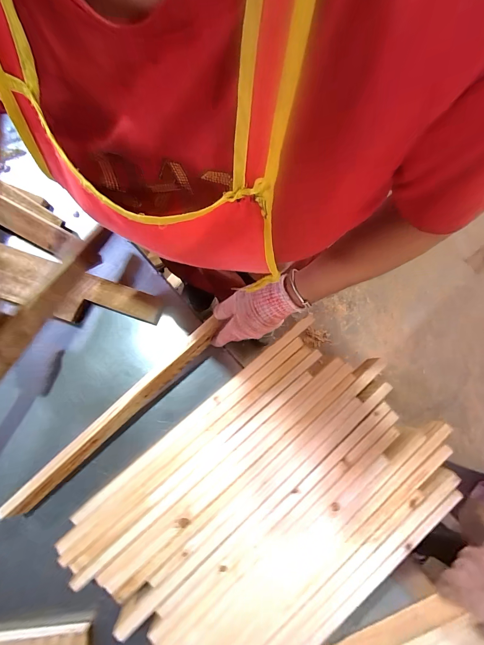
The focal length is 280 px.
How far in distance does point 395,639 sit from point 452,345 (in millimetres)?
1272

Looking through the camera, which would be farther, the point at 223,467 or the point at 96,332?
the point at 96,332

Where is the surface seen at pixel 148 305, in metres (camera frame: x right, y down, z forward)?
(-0.178, -0.033, 0.541)

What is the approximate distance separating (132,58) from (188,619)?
0.639 m

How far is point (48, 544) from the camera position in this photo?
0.501 m

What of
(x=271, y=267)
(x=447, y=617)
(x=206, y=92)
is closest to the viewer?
(x=206, y=92)

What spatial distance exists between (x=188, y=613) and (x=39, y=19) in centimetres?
64.7

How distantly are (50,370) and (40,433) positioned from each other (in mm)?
112

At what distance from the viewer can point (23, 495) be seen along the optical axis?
44.9 centimetres

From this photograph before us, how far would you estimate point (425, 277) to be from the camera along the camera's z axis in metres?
1.381

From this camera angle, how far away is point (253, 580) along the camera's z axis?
1.407 feet

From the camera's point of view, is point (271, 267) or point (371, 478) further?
point (371, 478)

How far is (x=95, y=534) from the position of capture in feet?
1.430

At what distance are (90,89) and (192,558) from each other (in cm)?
56.6

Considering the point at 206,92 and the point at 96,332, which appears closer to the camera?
the point at 206,92

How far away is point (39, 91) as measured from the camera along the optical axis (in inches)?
7.00

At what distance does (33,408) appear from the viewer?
528 millimetres

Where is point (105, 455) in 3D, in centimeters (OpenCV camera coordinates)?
(-24.2, 23.5, 50.4)

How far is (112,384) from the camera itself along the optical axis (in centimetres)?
53.9

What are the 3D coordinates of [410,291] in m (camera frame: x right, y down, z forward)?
(0.810, -0.150, 1.373)

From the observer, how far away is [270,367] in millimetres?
493

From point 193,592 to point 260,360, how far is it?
1.180 feet

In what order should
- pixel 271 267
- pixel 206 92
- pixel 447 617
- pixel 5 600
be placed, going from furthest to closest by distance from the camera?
pixel 5 600, pixel 447 617, pixel 271 267, pixel 206 92
